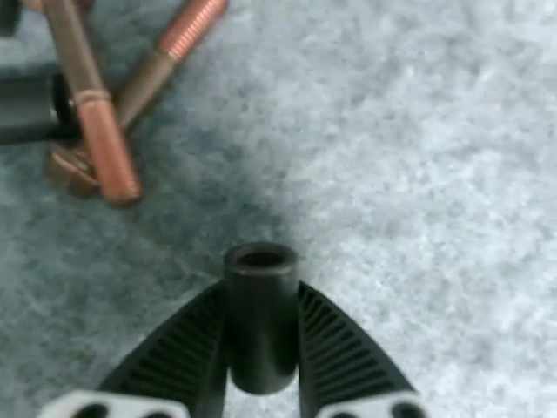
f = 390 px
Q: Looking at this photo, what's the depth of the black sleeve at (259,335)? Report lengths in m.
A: 0.100 m
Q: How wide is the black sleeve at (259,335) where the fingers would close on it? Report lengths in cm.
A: 1.8 cm
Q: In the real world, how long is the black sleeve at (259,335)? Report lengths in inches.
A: 1.6 in
